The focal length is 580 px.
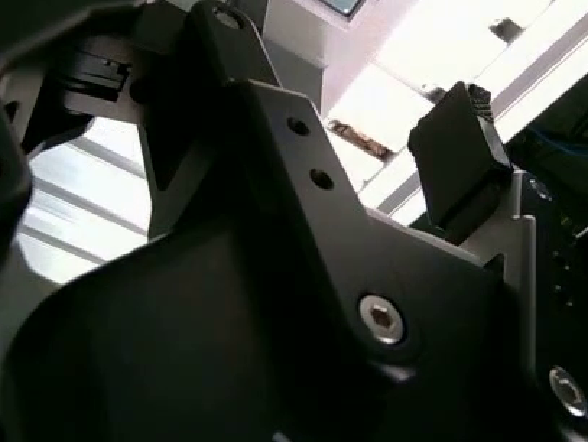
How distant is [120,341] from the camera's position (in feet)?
0.203

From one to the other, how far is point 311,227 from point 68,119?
6.4 centimetres

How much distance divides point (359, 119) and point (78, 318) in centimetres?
21.3

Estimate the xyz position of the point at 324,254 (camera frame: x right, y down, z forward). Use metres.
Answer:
(0.004, 0.004, 0.073)

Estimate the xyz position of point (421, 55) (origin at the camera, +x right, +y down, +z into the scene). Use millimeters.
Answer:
(53, -69, 234)

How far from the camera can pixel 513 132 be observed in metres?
0.260

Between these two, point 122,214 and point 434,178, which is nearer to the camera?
point 434,178

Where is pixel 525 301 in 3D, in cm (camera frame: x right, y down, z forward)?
(3.6, 1.3, 9.0)

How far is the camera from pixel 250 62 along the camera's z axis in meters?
0.104

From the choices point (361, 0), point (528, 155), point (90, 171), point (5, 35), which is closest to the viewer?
point (5, 35)

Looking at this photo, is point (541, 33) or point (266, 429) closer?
point (266, 429)

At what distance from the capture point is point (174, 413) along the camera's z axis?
59 millimetres

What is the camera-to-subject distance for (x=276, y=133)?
0.087 metres

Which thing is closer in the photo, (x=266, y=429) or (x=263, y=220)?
(x=266, y=429)

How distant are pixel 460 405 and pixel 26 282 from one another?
0.186 feet

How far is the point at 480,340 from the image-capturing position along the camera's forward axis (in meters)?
0.087

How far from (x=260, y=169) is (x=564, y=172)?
1345mm

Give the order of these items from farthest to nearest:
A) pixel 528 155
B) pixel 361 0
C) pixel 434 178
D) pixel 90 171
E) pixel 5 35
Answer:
pixel 528 155 > pixel 90 171 > pixel 361 0 > pixel 434 178 > pixel 5 35

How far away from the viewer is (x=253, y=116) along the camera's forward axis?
0.090 metres

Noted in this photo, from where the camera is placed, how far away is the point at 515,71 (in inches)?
9.32

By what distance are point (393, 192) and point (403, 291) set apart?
219 mm

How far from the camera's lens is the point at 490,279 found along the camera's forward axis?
9.9cm
